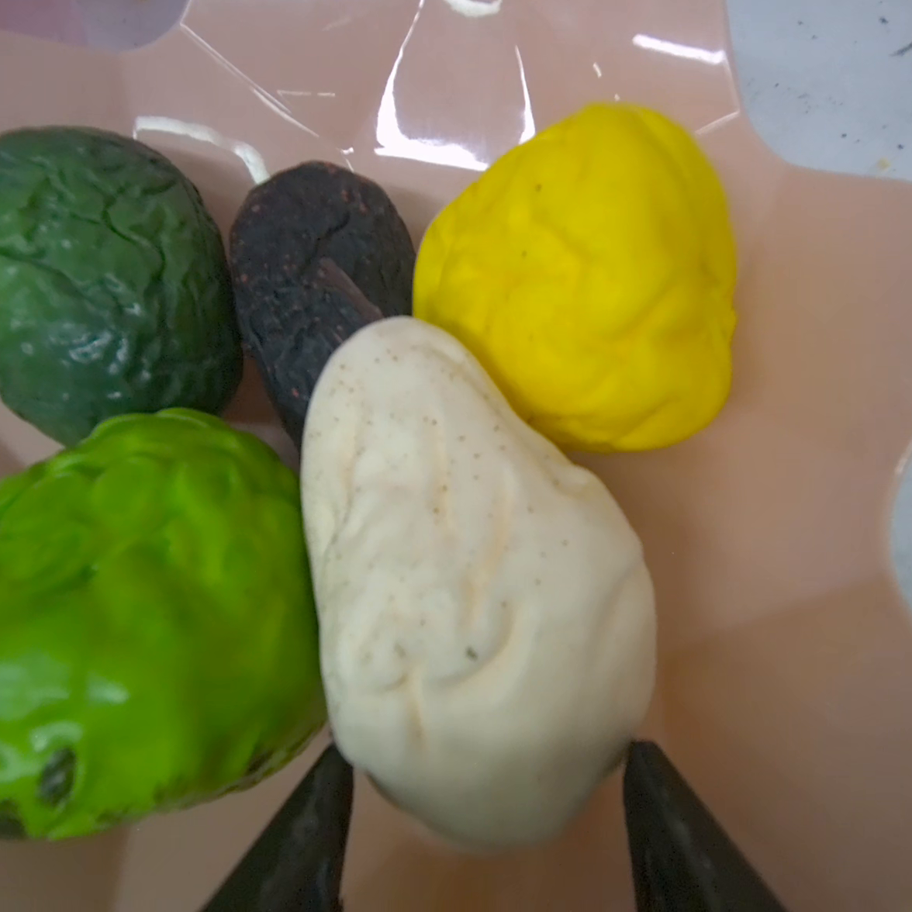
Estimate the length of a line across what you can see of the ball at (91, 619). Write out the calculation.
True span ~ 5.8 cm
Edge pixels: (46, 460), (148, 814)
Apparent span = sqrt((148 - 46)**2 + (814 - 460)**2) = 368 px
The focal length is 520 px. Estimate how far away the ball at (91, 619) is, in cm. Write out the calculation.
Distance = focal length * true span / apparent span = 520 * 5.8 / 368 = 8.2 cm
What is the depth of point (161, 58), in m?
0.143
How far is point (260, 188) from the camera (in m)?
0.125
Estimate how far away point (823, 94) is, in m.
0.191
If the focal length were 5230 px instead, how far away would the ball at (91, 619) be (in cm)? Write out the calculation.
Distance = focal length * true span / apparent span = 5230 * 5.8 / 368 = 82.4 cm
